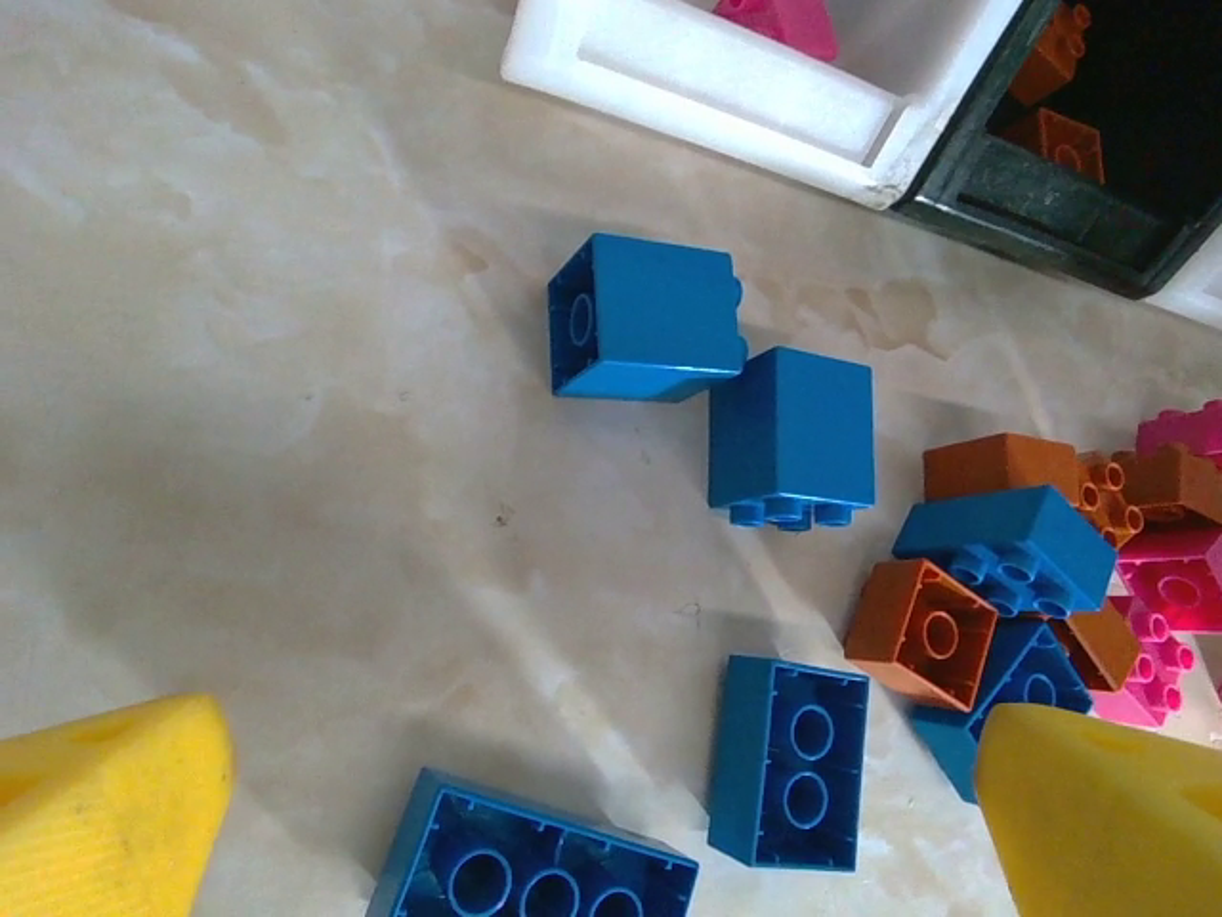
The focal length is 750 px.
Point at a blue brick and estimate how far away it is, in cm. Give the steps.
Location: (791, 726)
Edges: (715, 758), (861, 769)
Size in the image = sqrt((861 - 715)^2 + (769 - 758)^2) = 146 px
True size ≈ 3.7 cm
Depth = focal length * true size / size in the image = 750 * 3.7 / 146 = 19.0 cm
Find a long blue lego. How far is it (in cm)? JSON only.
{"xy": [1016, 545], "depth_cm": 19.7}
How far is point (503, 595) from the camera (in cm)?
18.3
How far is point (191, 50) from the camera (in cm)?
17.5
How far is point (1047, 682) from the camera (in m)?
0.223
